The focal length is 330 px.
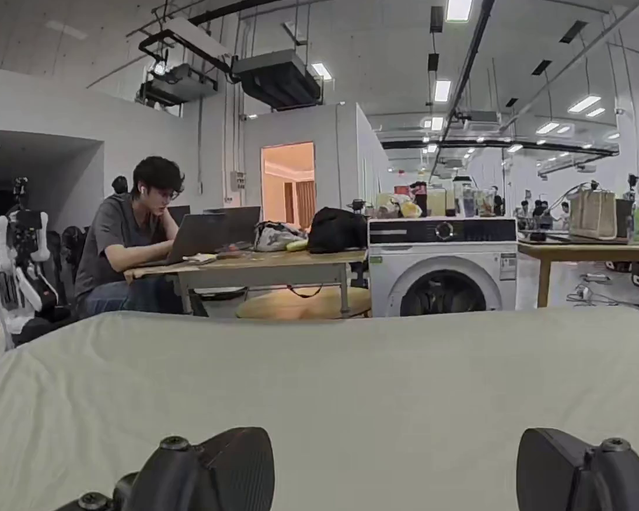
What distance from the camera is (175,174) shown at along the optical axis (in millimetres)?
1469

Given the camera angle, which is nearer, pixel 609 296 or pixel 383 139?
pixel 609 296

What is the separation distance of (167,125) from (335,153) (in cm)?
319.4

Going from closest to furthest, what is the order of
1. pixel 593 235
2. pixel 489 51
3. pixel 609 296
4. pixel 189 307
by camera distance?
pixel 593 235
pixel 189 307
pixel 609 296
pixel 489 51

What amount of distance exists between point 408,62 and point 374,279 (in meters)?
7.385

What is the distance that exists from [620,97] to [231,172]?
7653 millimetres

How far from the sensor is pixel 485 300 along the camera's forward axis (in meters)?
1.174

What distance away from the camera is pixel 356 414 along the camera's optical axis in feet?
1.478

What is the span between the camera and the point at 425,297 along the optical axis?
1.252 m

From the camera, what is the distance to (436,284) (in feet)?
4.056

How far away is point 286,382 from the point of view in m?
0.580

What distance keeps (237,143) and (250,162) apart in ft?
1.563

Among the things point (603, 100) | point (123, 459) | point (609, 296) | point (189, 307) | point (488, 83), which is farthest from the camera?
point (488, 83)

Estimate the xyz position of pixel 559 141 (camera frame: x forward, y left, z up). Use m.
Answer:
(6.474, -5.774, 3.050)

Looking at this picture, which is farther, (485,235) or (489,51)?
(489,51)

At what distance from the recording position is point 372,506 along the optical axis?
26.8 cm

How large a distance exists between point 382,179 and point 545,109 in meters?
4.581

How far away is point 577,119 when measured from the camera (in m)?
5.882

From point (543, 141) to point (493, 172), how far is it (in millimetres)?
1656

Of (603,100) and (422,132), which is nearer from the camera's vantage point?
(603,100)

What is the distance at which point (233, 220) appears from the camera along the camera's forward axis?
1.544 meters

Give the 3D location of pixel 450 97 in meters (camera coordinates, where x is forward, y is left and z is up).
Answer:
(7.097, -2.998, 3.938)

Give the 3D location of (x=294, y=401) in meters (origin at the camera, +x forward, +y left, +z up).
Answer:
(0.507, 0.047, -0.234)
